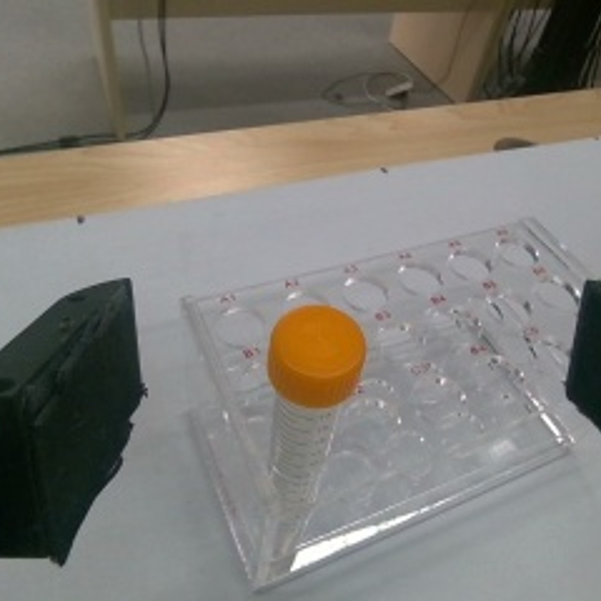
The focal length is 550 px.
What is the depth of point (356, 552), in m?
0.20
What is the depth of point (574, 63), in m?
1.36
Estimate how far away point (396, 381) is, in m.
0.17
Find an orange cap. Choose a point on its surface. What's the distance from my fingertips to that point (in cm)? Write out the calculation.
Where the fingertips would meet: at (346, 310), depth ≈ 11.2 cm
Orange cap: at (319, 349), depth ≈ 11.5 cm
Forward = object depth - fingertip depth = 11.5 - 11.2 = 0.3 cm
Right of the fingertips ≈ -0.5 cm
Down from the fingertips ≈ 0.8 cm
Straight-line distance = √(forward² + right² + down²) = √(0.3² + (-0.5)² + 0.8²) = 1.0 cm
